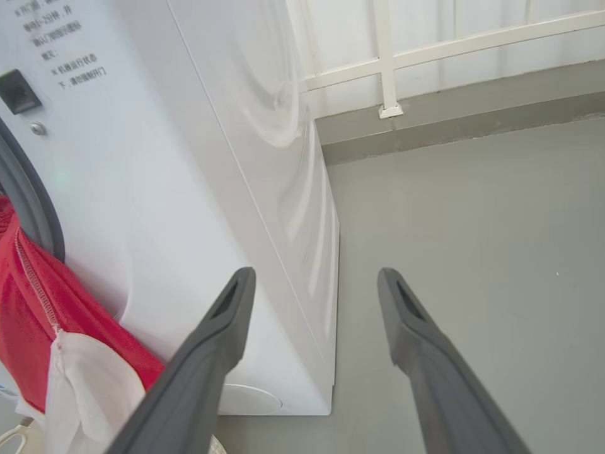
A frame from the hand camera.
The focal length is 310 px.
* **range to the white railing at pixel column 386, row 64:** 84.9cm.
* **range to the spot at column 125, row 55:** 14.2cm.
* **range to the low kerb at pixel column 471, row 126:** 84.0cm.
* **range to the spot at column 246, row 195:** 23.7cm.
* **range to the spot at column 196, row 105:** 18.5cm.
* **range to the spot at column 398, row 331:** 8.2cm.
